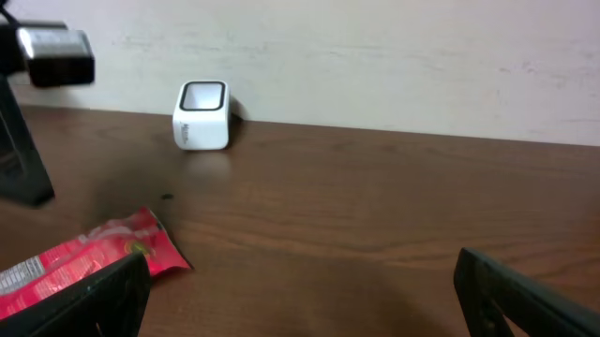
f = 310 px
(1) Looking at the image, is the white barcode scanner situated on the gripper's left or right? Reply in plain English.
Solution: The white barcode scanner is positioned to the gripper's left.
(2) Side offset from my fingertips to the red packet (mm)? Reply in plain English.
Solution: Compared with the fingertips, the red packet sits off to the side by 209 mm left.
(3) How far forward along the gripper's pointing direction does the white barcode scanner sit relative to the gripper's fingertips (mm)? Reply in plain English.
Solution: In the gripper's forward direction, the gap from the tips to the white barcode scanner measures 395 mm.
(4) How far does the TCP still need to travel forward to reach the level of the red packet (mm)? Reply in plain English.
Solution: Counting only the direction the gripper points, the red packet is ahead of the jaw tips by 115 mm.
